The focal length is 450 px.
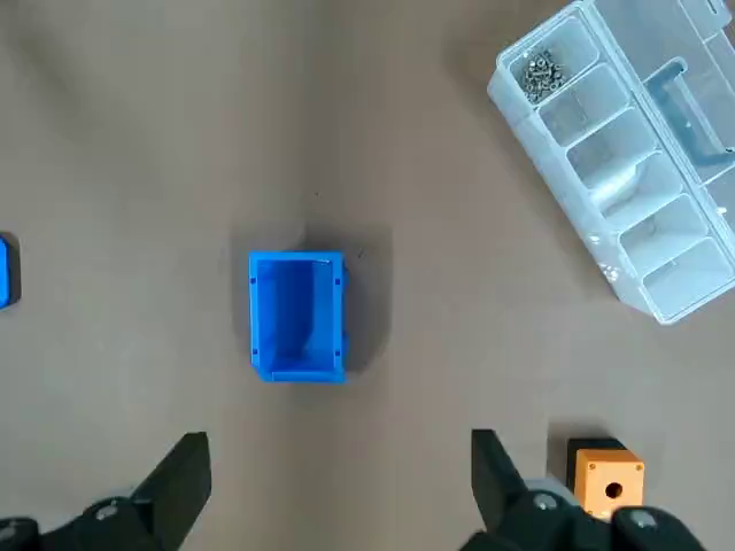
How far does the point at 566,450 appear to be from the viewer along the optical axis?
620 millimetres

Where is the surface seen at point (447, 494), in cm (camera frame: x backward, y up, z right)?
(-63.7, -31.2, 11.3)

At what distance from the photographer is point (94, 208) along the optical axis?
0.617m

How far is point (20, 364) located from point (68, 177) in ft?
0.942

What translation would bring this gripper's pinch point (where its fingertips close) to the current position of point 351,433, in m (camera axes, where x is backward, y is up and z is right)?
(-0.479, -0.168, -0.016)

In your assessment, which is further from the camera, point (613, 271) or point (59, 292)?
point (59, 292)

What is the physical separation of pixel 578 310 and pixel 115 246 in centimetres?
64.5

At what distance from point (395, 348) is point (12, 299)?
55.9 cm

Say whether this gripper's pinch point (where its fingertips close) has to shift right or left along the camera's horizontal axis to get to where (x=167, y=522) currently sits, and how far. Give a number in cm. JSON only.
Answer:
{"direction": "left", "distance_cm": 4.2}

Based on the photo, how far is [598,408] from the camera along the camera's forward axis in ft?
2.001

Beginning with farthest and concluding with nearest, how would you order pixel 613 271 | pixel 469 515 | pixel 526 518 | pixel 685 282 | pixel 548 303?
1. pixel 469 515
2. pixel 548 303
3. pixel 613 271
4. pixel 685 282
5. pixel 526 518

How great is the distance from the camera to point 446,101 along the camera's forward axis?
0.573m

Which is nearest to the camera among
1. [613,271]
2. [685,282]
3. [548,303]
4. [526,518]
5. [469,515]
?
[526,518]

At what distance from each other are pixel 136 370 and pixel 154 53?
44.0cm

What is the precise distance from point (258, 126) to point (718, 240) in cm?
56.4

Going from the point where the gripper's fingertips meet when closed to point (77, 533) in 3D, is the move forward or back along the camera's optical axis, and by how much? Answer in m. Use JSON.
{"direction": "back", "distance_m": 0.065}

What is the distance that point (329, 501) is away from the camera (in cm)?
64.8

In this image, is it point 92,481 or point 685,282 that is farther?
point 92,481

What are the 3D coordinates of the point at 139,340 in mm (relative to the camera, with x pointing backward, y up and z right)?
(-636, -90, -330)

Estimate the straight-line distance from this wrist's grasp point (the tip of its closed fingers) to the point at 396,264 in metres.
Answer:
0.455

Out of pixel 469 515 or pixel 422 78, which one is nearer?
pixel 422 78

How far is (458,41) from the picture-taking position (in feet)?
1.848

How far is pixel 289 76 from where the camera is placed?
1.904ft

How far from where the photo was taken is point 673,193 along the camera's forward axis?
1.598 ft

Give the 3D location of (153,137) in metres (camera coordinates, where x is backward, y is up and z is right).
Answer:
(-0.600, 0.191, -0.293)

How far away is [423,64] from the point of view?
1.867 feet

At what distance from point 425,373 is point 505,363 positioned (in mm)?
111
